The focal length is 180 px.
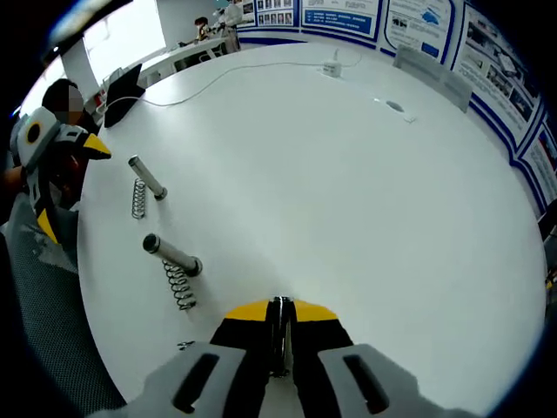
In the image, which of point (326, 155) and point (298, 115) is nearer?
point (326, 155)

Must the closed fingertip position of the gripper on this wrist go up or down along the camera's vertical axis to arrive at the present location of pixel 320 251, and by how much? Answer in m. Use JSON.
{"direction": "up", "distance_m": 0.033}

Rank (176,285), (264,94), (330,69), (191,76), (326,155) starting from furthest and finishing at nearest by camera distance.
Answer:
(191,76), (330,69), (264,94), (326,155), (176,285)

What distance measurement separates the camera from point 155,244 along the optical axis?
81 millimetres

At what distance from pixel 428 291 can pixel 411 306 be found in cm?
2.6

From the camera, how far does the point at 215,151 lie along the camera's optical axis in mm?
197

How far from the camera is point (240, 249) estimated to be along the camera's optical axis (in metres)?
0.141

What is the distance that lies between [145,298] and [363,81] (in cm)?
55.5

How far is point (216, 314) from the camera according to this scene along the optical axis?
0.116m

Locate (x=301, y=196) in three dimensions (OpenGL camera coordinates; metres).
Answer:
(0.018, 0.017, -0.164)

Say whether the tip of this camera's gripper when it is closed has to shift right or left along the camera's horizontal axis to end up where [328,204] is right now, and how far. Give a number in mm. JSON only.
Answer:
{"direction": "right", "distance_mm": 38}

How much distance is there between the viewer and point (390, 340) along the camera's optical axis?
101 mm

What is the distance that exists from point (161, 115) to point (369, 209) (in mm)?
388

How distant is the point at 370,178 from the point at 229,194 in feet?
0.471

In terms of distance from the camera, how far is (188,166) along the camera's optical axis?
7.36 inches

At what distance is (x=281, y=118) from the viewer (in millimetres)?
226

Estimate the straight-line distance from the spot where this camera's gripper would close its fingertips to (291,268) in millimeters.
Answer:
23

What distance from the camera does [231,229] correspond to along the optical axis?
0.150 meters

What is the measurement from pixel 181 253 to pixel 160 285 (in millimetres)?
53

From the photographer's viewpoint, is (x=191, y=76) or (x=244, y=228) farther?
(x=191, y=76)

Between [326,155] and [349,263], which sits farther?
[326,155]

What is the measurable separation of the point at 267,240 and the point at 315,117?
186 mm

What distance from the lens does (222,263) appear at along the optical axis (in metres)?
0.136

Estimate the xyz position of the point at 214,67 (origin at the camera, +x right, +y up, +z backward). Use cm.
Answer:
(-21.1, 46.3, -40.9)

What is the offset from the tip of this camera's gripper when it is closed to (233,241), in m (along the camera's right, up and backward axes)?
(-0.043, 0.040, -0.019)

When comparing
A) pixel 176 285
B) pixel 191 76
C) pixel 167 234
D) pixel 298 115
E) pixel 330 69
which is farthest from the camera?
pixel 191 76

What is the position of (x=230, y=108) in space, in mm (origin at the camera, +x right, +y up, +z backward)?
(-82, 169, -248)
